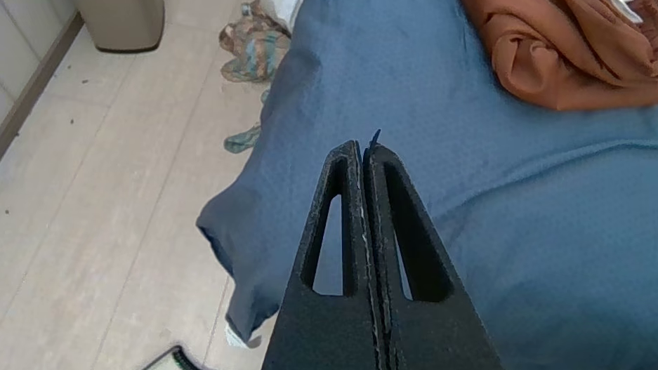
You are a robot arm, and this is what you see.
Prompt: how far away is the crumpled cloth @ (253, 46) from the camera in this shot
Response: 110.8 centimeters.

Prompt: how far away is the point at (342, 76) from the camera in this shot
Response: 41.4 centimeters.

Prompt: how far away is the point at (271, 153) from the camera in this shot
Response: 40.4 centimeters.

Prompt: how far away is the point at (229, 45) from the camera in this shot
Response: 114.5 centimeters.

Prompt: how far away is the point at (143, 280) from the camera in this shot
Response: 88.2 centimeters.

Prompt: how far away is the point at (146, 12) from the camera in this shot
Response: 98.0 centimeters.

